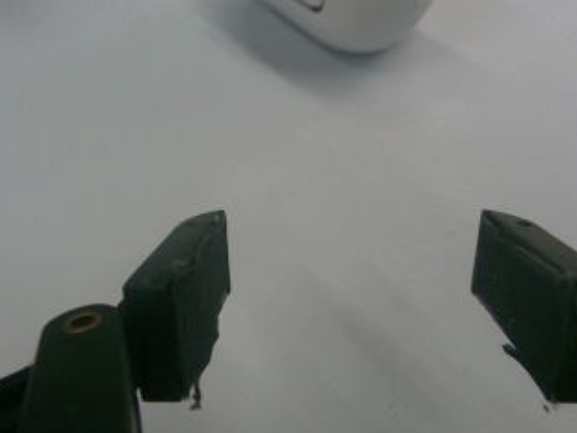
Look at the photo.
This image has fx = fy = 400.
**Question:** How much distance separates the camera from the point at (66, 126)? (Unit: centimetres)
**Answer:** 21.3 centimeters

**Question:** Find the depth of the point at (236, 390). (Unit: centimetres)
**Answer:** 14.8 centimeters

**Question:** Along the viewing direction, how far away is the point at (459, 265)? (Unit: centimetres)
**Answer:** 16.7 centimeters

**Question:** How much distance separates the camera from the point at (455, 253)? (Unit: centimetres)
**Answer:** 17.0 centimeters

